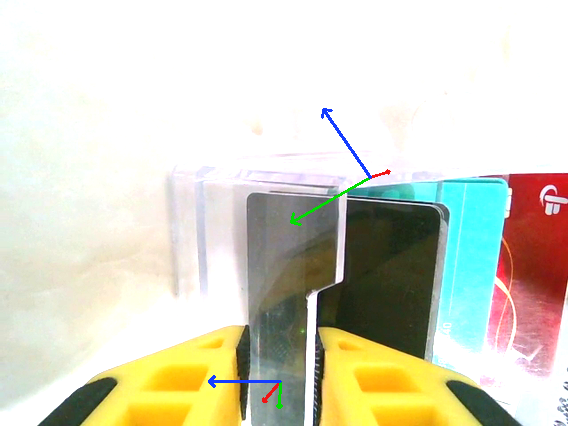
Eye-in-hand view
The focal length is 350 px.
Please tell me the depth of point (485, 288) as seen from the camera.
4.4 inches
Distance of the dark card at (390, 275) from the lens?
3.6 inches
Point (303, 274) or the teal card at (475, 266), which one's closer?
Point (303, 274)
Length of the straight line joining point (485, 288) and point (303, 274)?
2.7 inches
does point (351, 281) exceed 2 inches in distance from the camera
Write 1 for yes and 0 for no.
1
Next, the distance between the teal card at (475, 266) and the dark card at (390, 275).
1.4 inches
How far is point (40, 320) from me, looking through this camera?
3.2 inches
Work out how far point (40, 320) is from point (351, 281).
3.1 inches
